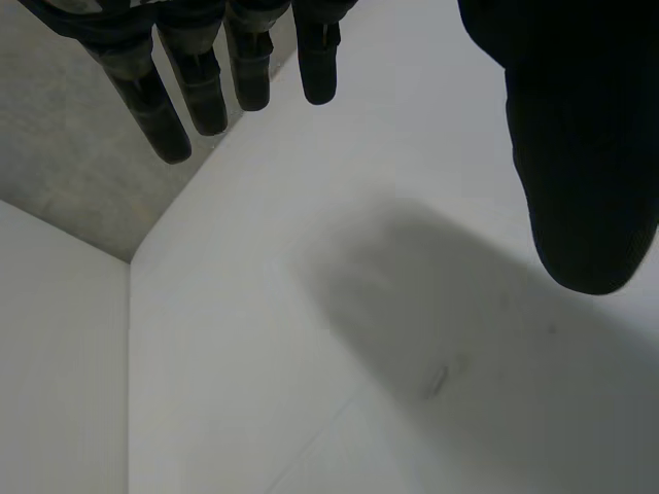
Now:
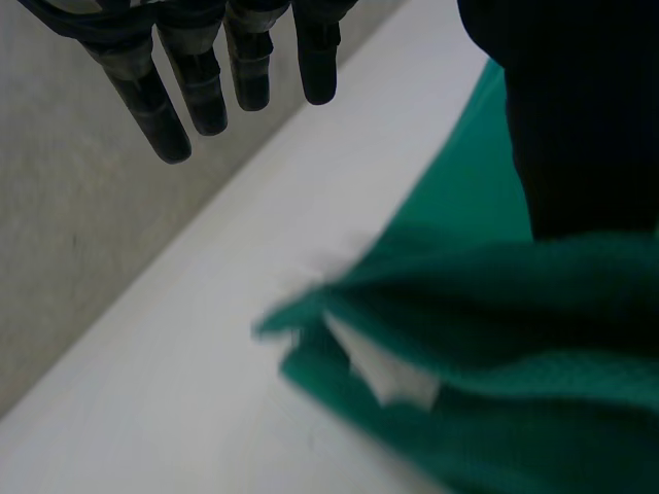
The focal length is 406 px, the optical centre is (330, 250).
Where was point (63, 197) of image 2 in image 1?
out of view
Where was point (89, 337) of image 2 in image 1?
[230, 139]
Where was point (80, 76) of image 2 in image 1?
out of view
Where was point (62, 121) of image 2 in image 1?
out of view
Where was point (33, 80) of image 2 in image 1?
out of view
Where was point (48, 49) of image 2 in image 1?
out of view
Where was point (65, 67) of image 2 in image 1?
out of view
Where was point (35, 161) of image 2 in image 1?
out of view
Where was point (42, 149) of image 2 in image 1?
out of view
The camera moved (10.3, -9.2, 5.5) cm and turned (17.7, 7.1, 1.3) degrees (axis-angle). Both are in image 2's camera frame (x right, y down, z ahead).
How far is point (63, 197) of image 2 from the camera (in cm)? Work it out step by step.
Same point in image 1: out of view, so can't triangulate
Estimated depth ≈ 55.2 cm
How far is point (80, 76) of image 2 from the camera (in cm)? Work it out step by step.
Same point in image 1: out of view, so can't triangulate
Estimated depth ≈ 53.9 cm
